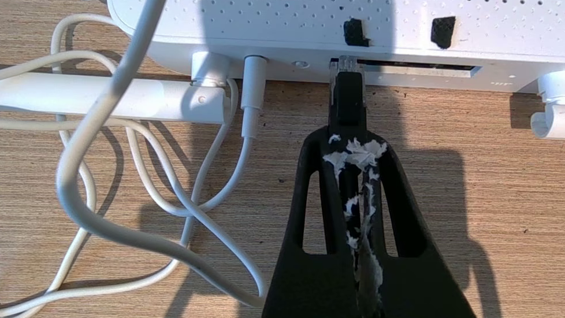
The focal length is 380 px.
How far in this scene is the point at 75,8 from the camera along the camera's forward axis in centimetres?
17.7

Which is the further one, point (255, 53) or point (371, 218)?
point (255, 53)

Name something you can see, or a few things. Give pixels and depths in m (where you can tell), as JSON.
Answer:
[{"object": "white plug", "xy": [252, 87], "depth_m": 0.138}, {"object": "ethernet cable", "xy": [348, 64]}, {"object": "router", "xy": [382, 8], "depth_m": 0.127}]

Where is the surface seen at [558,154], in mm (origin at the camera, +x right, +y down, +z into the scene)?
(119, -2, 151)

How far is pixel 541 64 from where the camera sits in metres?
0.12

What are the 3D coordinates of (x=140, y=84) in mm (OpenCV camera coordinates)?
(-51, -27, 141)

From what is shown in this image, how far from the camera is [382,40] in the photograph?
127 millimetres

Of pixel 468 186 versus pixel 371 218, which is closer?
pixel 371 218

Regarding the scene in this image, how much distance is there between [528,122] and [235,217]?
0.433ft

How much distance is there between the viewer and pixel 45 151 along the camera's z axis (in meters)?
0.17

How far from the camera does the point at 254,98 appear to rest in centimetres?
13.7

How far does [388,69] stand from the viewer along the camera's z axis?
0.14 meters

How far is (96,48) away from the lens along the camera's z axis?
0.17 metres

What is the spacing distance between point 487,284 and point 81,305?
0.16m

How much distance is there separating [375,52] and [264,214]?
0.08 metres

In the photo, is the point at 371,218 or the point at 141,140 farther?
the point at 141,140

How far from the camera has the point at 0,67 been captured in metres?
0.18

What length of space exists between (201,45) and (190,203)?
0.06m
